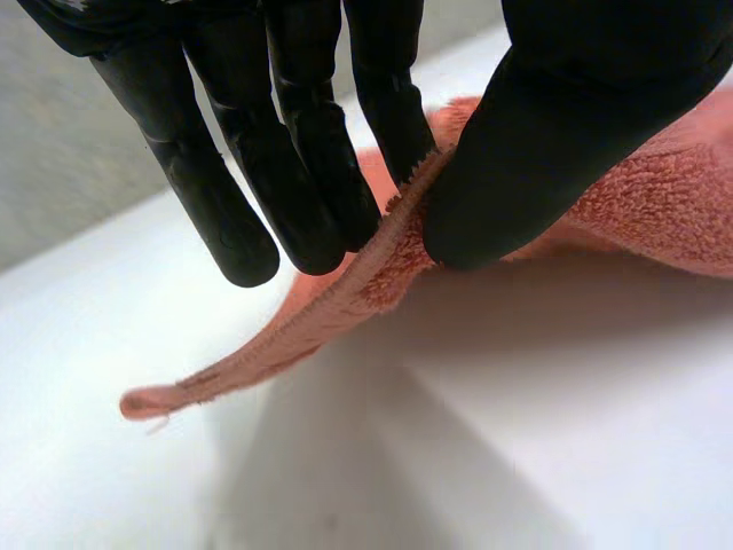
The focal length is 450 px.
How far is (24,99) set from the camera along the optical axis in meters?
0.535

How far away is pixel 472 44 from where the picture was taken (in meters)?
0.768

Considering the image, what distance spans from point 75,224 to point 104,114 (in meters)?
0.153

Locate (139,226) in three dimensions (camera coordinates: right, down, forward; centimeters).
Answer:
(-28.9, -6.7, 56.7)

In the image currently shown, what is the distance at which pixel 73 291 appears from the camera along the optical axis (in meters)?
0.478

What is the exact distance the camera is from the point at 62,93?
0.550 metres

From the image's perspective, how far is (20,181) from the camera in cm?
56.1

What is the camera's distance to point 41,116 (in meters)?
0.548

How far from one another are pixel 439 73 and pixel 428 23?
0.401ft

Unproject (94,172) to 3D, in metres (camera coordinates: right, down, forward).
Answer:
(-0.365, -0.142, 0.595)

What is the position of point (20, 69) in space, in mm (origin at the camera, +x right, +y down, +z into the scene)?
(-408, -246, 524)

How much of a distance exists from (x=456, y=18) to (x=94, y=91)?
0.578 meters

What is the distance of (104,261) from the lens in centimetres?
51.3

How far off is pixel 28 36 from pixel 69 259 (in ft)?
0.854

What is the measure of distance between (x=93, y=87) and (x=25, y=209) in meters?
0.179

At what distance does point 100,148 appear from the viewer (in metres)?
0.589

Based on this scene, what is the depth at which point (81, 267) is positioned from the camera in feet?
1.705

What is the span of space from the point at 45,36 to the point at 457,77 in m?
0.530
